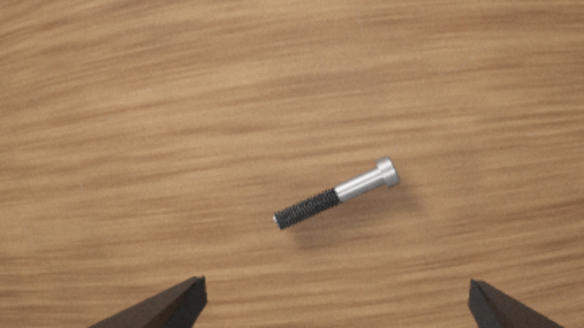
With the gripper as reference, the spot at column 322, row 29 sits to the left.
Straight-line range from the fingertips to the bolt: 4 inches.
